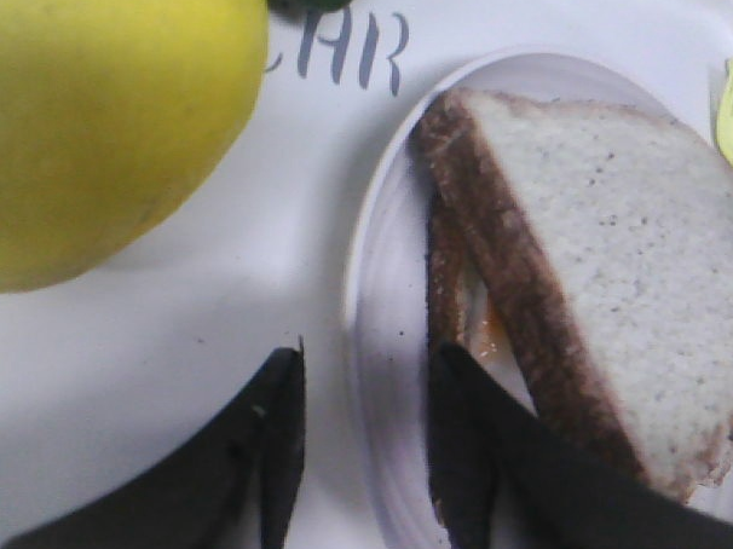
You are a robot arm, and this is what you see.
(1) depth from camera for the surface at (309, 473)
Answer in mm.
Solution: 146 mm.
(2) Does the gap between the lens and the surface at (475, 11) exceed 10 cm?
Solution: Yep.
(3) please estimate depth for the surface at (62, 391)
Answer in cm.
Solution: 12.1 cm.
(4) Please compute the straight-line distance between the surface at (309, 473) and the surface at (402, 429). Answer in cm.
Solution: 2.9 cm.
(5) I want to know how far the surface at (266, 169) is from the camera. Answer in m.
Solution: 0.152 m.
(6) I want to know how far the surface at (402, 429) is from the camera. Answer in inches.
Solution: 6.3 in.
